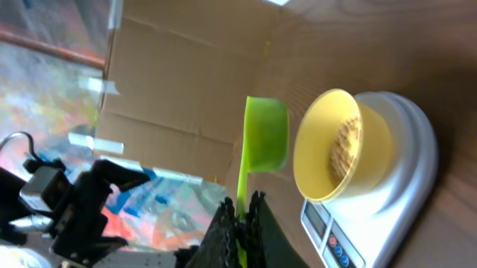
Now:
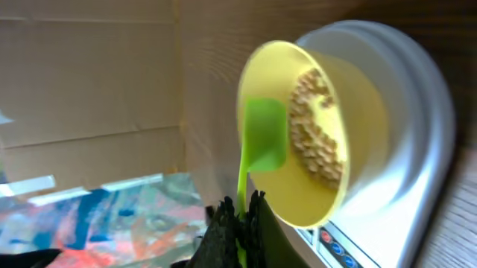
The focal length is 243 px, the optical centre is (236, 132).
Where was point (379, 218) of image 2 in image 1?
[372, 225]
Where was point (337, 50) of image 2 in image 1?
[375, 107]
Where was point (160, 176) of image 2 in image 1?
[200, 180]
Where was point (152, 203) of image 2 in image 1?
[184, 201]
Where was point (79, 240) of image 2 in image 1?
[117, 206]
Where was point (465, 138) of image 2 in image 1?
[441, 183]
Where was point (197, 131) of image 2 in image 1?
hidden
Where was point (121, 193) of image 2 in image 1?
[165, 181]
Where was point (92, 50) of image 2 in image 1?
[193, 62]
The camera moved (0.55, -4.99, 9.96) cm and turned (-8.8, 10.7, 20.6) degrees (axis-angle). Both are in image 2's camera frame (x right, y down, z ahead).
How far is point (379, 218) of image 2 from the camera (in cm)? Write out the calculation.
In image 1: (372, 225)
Lens distortion: small
With the camera's turn undone = (372, 225) rotated by (8.8, -10.7, -20.6) degrees = (330, 140)
Parallax in y = 140 - 218 = -78 px
Pixels from centre = 140 - 132 = 8 px
Depth = (focal length * move down - pixels from centre * move ahead) / parallax = (243 * (-4.99) - 8 * 9.96) / (-78) = (-1212.57 - 79.68) / (-78) = -1292.25 / (-78) = 16.6 cm
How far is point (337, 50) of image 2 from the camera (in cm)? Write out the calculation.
In image 1: (375, 107)
Lens distortion: small
With the camera's turn undone = (375, 107) rotated by (8.8, -10.7, -20.6) degrees = (302, 34)
Parallax in x = 302 - 337 = -35 px
Pixels from centre = 302 - 236 = 66 px
Depth = (focal length * move right - pixels from centre * move ahead) / parallax = (243 * 0.55 - 66 * 9.96) / (-35) = (133.65 - 657.36) / (-35) = -523.71 / (-35) = 15.0 cm
